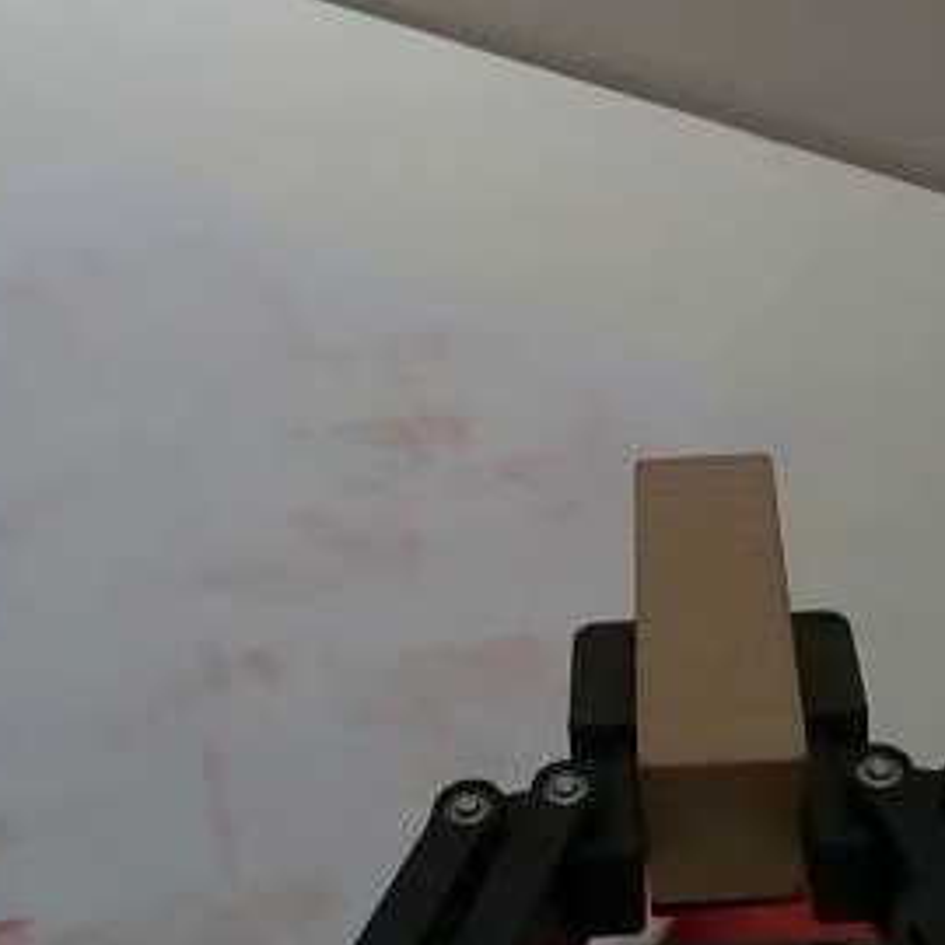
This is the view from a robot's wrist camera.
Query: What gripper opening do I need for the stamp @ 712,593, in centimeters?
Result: Just about 1.8cm.
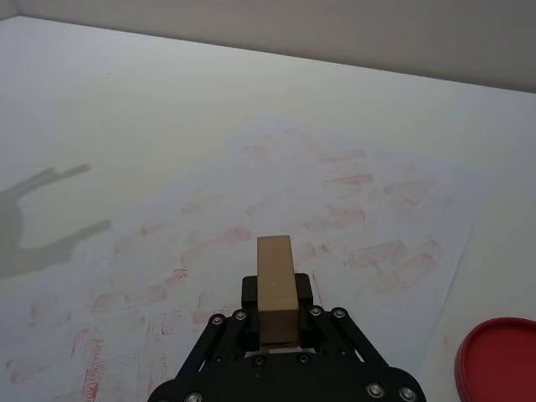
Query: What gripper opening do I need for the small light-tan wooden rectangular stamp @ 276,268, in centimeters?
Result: Just about 1.9cm.
